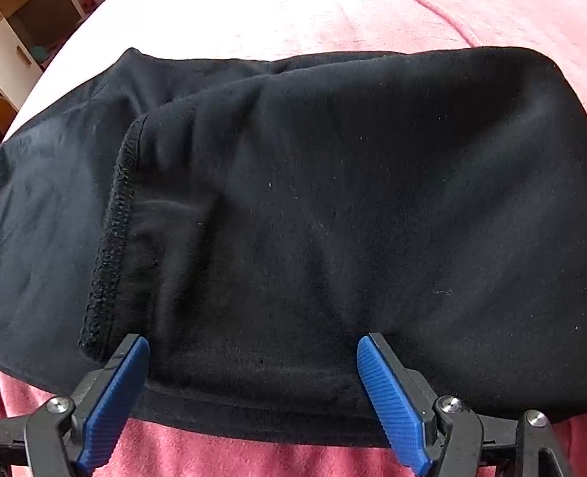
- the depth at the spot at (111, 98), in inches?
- approx. 7.8 inches
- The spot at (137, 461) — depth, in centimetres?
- approx. 12.2 centimetres
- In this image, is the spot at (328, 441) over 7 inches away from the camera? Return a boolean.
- false
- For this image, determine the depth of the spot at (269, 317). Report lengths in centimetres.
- approx. 12.6 centimetres
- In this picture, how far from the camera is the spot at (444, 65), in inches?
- approx. 4.8 inches
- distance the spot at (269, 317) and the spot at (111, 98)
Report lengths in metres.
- approx. 0.195 metres
